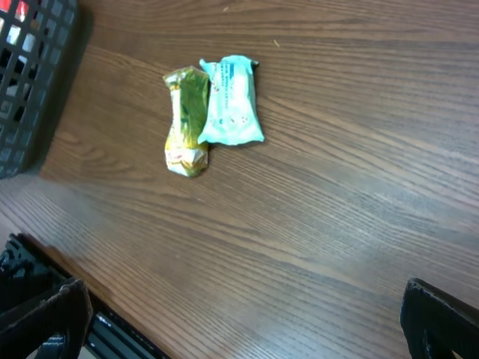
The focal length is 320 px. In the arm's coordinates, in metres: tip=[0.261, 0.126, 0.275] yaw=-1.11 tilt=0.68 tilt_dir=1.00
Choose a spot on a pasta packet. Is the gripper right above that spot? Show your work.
Pasta packet: pixel (188, 80)
Going straight down, the gripper lands at: (345, 244)
Offset right in the image ≈ -0.176 m
Offset up in the image ≈ 0.200 m
Image right, in the arm's axes = (cos(yaw), sin(yaw)) = (cos(-1.11), sin(-1.11)) = (0.445, -0.896)
Image up, in the arm's axes = (-sin(yaw), cos(yaw)) = (0.896, 0.445)
Move = offset right * image right + offset up * image up = -0.176 * (0.445, -0.896) + 0.200 * (0.896, 0.445) = (0.101, 0.247) m
Target = tip + move = (0.261, 0.126) + (0.101, 0.247) = (0.362, 0.373) m
Length of the move = sqrt(0.101^2 + 0.247^2) = 0.267 m
Lined up (within 0.02 m)? 0.267 >= 0.02, so no
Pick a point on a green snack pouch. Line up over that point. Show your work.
Green snack pouch: pixel (232, 128)
Going straight down, the gripper lands at: (345, 244)
Offset right in the image ≈ -0.127 m
Offset up in the image ≈ 0.140 m
Image right, in the arm's axes = (cos(yaw), sin(yaw)) = (cos(-1.11), sin(-1.11)) = (0.445, -0.896)
Image up, in the arm's axes = (-sin(yaw), cos(yaw)) = (0.896, 0.445)
Move = offset right * image right + offset up * image up = -0.127 * (0.445, -0.896) + 0.140 * (0.896, 0.445) = (0.069, 0.176) m
Target = tip + move = (0.261, 0.126) + (0.069, 0.176) = (0.330, 0.302) m
Length of the move = sqrt(0.069^2 + 0.176^2) = 0.189 m
Already lined up (within 0.02 m)? 0.189 >= 0.02, so no
